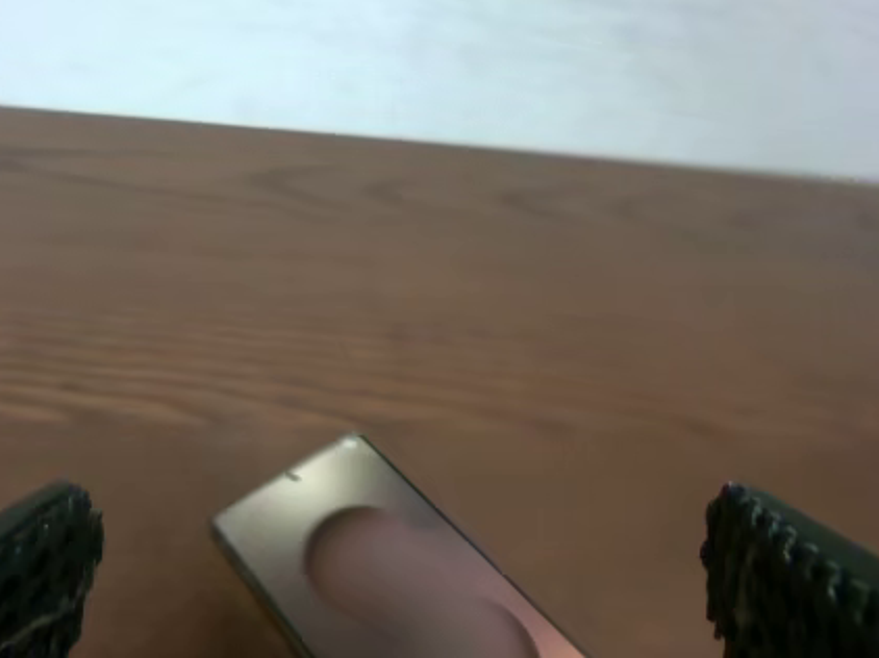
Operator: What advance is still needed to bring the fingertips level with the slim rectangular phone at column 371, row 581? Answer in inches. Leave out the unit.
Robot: 4.2
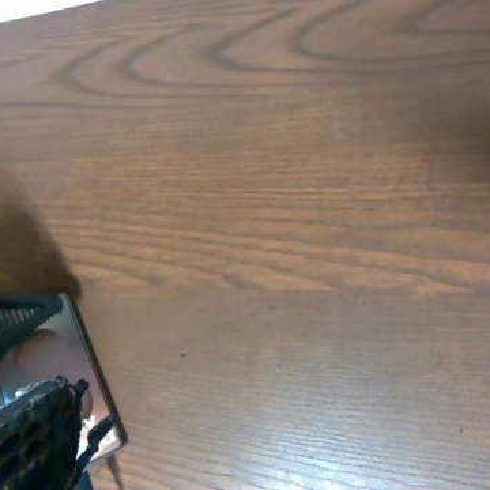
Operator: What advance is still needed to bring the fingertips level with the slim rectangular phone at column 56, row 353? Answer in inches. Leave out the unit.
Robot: 10.6
